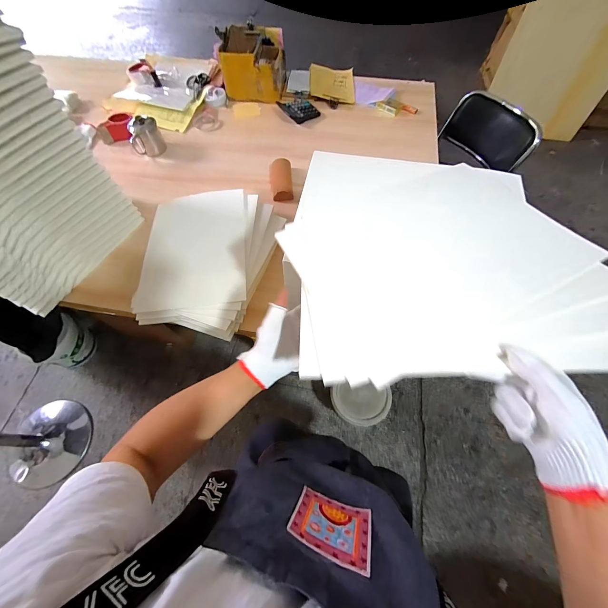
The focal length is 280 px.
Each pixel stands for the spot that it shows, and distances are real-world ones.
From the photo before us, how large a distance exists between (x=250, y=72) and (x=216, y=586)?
139.8 centimetres

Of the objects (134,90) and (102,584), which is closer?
(102,584)

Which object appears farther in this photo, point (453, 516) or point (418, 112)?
point (453, 516)

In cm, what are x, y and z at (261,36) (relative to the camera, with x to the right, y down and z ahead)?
(-16.6, -104.2, 109.1)

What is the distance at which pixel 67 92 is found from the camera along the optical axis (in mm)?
1117

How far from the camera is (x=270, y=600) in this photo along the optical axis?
0.196m

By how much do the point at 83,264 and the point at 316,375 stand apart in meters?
0.795

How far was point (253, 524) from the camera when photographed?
252mm

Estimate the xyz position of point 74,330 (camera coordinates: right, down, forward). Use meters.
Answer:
(-1.149, 0.132, 1.400)

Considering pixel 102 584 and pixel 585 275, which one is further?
pixel 585 275

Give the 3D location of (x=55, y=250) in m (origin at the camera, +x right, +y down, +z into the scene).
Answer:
(-0.620, -0.132, 0.698)

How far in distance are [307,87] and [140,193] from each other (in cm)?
79.8

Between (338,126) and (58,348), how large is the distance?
5.338 feet

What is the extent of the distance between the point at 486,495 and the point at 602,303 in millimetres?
1288

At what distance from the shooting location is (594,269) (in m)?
0.366

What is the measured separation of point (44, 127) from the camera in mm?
600

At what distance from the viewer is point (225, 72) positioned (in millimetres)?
1070

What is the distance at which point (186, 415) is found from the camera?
0.363 metres

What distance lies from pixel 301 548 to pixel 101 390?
1635 millimetres

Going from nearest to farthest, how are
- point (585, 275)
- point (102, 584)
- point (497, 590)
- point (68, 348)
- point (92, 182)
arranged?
point (102, 584)
point (585, 275)
point (92, 182)
point (497, 590)
point (68, 348)

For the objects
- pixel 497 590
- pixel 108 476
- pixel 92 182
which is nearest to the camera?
pixel 108 476

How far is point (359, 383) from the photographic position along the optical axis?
301mm

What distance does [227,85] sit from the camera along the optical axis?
111.6 centimetres
